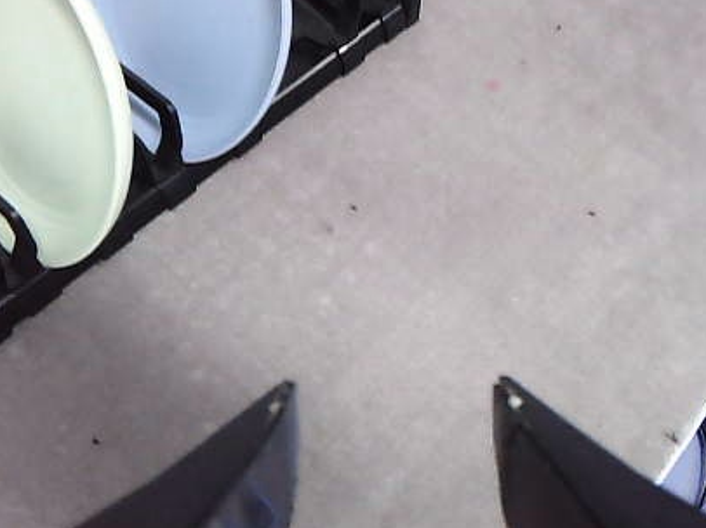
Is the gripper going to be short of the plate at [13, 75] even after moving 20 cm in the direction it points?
yes
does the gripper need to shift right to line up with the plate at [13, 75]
no
